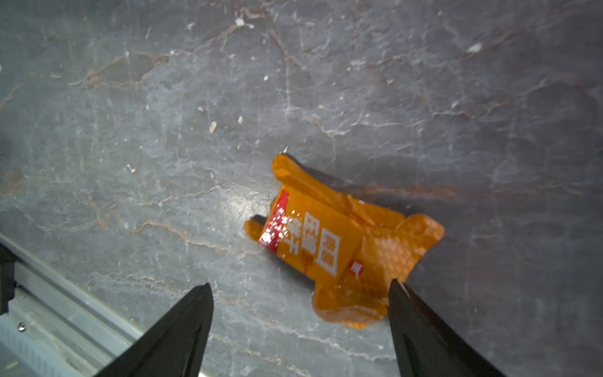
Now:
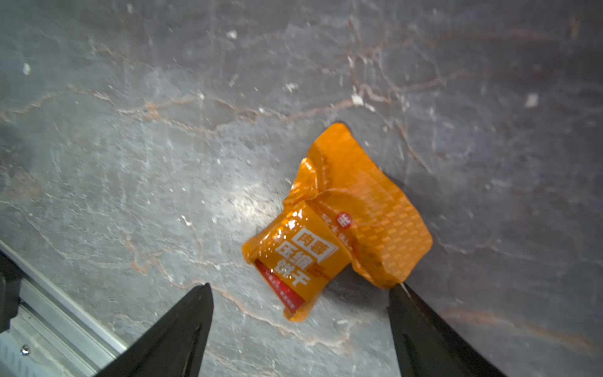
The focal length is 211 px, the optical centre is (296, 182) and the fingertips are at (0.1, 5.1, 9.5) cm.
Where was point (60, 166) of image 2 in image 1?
[31, 146]
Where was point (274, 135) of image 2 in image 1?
[184, 71]
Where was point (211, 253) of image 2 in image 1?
[153, 192]
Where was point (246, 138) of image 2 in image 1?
[164, 80]
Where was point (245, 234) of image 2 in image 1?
[177, 167]
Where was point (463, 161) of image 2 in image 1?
[326, 52]
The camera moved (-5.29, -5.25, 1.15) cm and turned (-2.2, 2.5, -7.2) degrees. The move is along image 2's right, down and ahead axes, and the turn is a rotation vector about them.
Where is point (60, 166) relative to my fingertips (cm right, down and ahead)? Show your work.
In image 1: (31, 146)
Lens distortion: small
With the camera's turn undone = (31, 146) rotated by (2.2, -2.5, 7.2) degrees = (11, 99)
Disparity in y = 99 - 166 = -67 px
Pixels from centre = 99 - 182 = -83 px
Depth = (focal length * move down - pixels from centre * move ahead) / disparity = (211 * (-5.25) - (-83) * 1.15) / (-67) = (-1107.75 - (-95.45)) / (-67) = -1012.3 / (-67) = 15.1 cm
Right of the camera = (x - centre x) * depth / focal length = (60 - 296) * 15.1 / 211 = -16.9 cm
Down from the camera = (y - centre y) * depth / focal length = (166 - 182) * 15.1 / 211 = -1.1 cm
Offset = (right, down, depth) - fingertips = (-16.9, -1.1, 15.1) - (0.1, 5.1, 9.5) = (-17.0, -6.2, 5.6) cm
Between the fingers? no
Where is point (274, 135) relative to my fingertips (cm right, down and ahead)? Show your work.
In image 1: (184, 71)
Lens distortion: small
With the camera's turn undone = (184, 71) rotated by (2.2, -2.5, 7.2) degrees = (185, 43)
Disparity in y = 43 - 135 = -92 px
Pixels from centre = 43 - 182 = -139 px
Depth = (focal length * move down - pixels from centre * move ahead) / disparity = (211 * (-5.25) - (-139) * 1.15) / (-92) = (-1107.75 - (-159.85)) / (-92) = -947.9 / (-92) = 10.3 cm
Right of the camera ~ -1.1 cm
Down from the camera ~ -2.1 cm
Offset = (right, down, depth) - fingertips = (-1.1, -2.1, 10.3) - (0.1, 5.1, 9.5) = (-1.2, -7.2, 0.8) cm
Between the fingers? no
